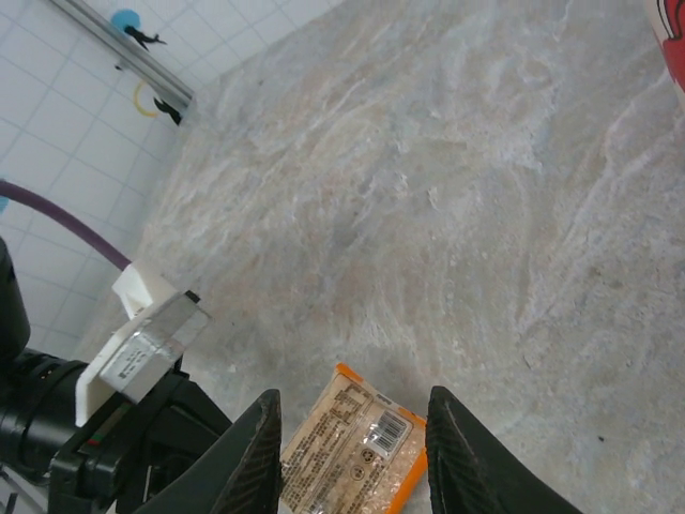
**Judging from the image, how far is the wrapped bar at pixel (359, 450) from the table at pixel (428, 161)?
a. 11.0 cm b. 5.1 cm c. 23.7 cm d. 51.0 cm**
c.

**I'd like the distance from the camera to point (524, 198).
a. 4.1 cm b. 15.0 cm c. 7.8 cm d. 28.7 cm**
d.

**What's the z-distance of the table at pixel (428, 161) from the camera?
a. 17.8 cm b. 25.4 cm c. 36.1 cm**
c.

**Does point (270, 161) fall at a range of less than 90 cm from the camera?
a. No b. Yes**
b.

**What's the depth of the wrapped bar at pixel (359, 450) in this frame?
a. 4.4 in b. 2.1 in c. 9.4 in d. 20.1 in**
c.

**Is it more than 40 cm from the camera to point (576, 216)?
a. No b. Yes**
a.

